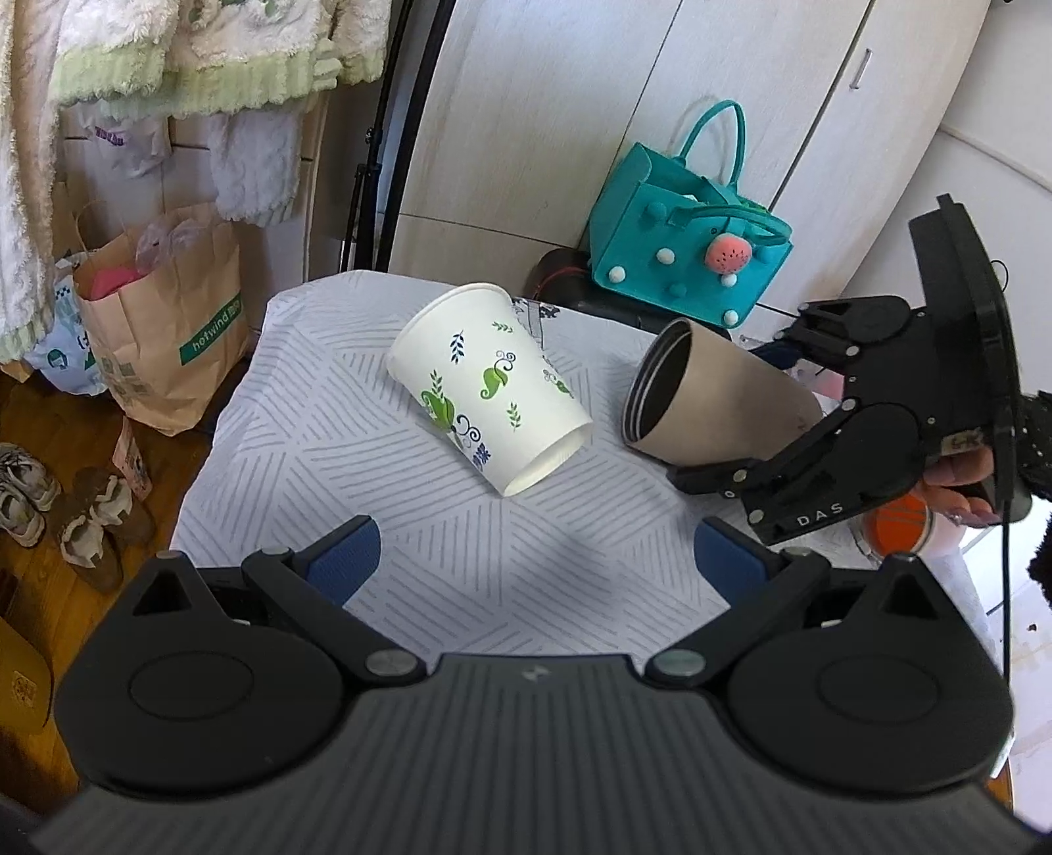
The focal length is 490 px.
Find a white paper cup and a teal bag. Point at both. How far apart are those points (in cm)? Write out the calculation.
White paper cup: pixel (465, 357), depth ≈ 20.5 cm
Teal bag: pixel (674, 239), depth ≈ 67.4 cm
Gap in the image plane ≈ 32.7 cm
Depth gap = 67.4 - 20.5 = 46.9 cm
Straight-line distance = √(gap in the image plane² + depth gap²) = √(32.7² + 46.9²) = 57.2 cm
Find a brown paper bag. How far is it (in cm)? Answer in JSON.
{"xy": [166, 337], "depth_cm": 62.9}
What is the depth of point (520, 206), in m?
0.811
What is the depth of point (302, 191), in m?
0.821
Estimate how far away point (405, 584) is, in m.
0.182
